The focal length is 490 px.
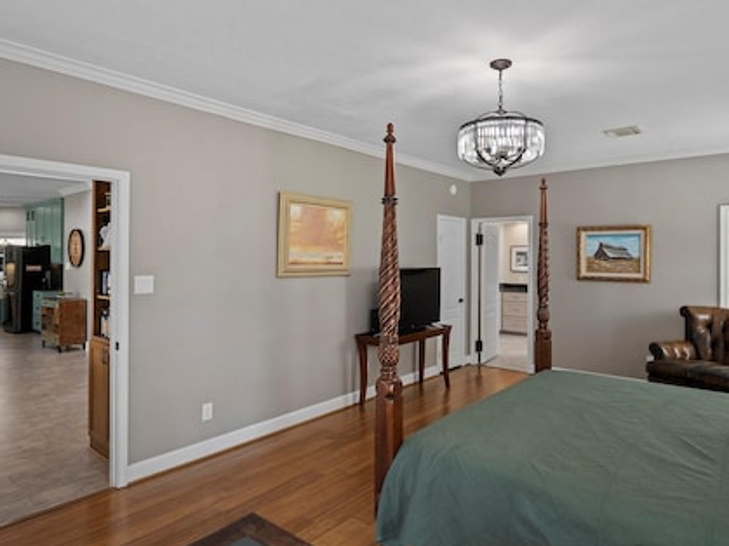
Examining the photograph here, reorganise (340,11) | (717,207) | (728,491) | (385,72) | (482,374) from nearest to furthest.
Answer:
(728,491)
(340,11)
(385,72)
(717,207)
(482,374)

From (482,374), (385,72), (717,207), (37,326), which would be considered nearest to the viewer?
(385,72)

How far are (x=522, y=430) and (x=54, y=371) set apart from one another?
6.22 m

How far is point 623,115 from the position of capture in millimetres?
3620

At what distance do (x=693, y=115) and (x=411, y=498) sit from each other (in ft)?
11.5

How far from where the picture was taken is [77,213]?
318 inches

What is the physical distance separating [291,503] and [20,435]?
8.66 feet

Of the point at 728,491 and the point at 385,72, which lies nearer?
the point at 728,491

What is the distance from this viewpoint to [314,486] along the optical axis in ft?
10.5

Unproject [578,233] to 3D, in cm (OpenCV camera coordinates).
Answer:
(247, -45, 546)

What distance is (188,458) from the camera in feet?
11.7

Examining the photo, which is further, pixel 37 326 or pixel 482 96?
pixel 37 326

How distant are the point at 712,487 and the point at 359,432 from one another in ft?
9.10

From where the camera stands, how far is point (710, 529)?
148cm

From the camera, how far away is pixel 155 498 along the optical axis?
311cm

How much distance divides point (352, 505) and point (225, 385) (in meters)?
1.37

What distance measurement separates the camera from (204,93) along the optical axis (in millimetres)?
3358

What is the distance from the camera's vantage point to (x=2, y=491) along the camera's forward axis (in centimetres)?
327

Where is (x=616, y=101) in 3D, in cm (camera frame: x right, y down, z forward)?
(179, -122, 330)

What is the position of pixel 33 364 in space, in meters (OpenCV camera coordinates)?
(-4.31, 1.18, 6.86)

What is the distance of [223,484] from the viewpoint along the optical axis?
10.7 feet

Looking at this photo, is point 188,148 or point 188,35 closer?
point 188,35

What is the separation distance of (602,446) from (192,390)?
2.68 meters
